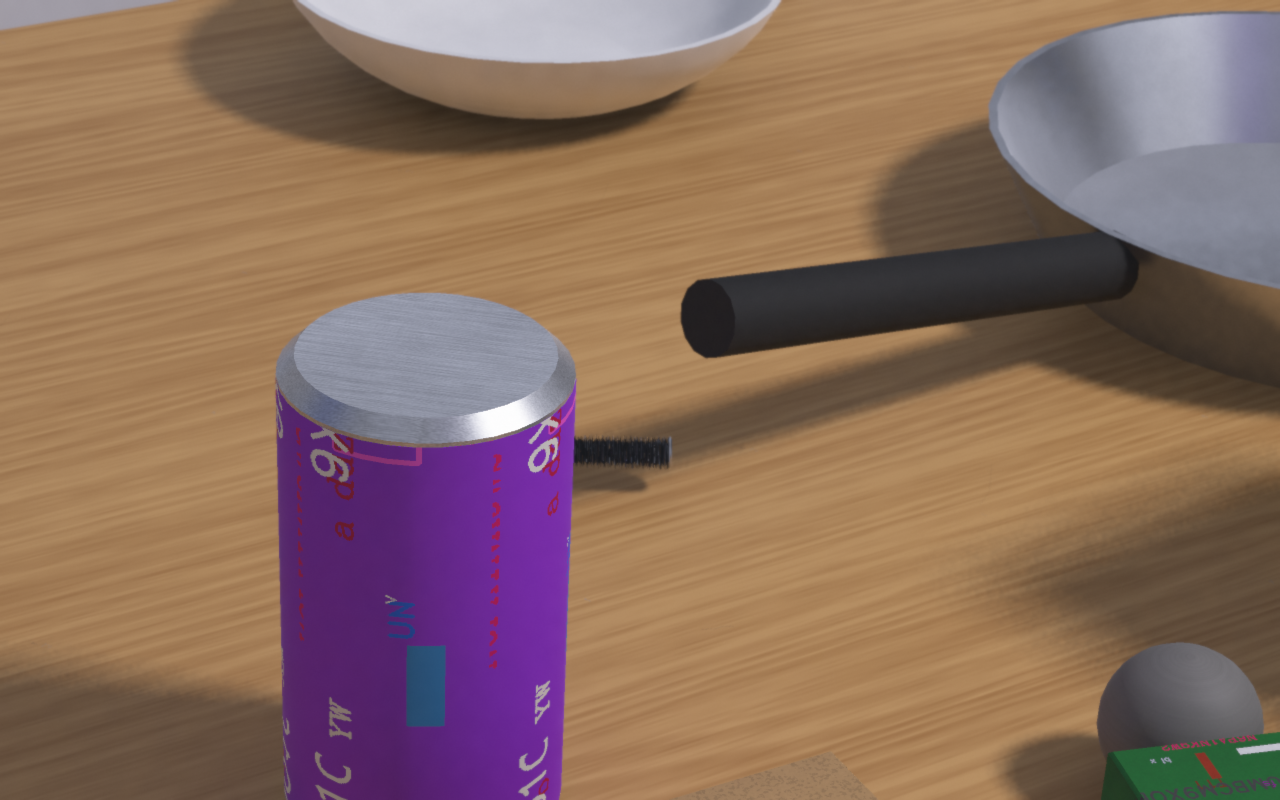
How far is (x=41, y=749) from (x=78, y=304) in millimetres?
238

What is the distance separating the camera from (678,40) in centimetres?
109.2

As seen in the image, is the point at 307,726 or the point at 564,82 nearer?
the point at 307,726

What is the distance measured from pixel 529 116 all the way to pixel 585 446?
247 mm

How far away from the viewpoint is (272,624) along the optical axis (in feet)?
2.441

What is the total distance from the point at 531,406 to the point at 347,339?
4.8cm

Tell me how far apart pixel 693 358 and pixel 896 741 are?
20.5cm

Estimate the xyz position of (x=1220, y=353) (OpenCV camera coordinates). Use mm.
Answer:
(181, -14, 882)

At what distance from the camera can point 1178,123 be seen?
3.392 ft

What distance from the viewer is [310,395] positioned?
0.605 metres

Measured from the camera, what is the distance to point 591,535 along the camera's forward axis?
78.9 centimetres

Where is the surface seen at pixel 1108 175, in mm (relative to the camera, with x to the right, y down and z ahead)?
(167, -80, 1009)

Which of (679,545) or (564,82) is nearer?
(679,545)

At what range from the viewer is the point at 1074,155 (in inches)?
39.46

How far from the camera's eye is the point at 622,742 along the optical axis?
70.5cm

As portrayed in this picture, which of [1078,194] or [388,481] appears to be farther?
[1078,194]

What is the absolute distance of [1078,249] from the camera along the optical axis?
855 mm

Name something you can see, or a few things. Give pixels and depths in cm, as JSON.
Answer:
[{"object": "can", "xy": [424, 551], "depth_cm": 60.8}]
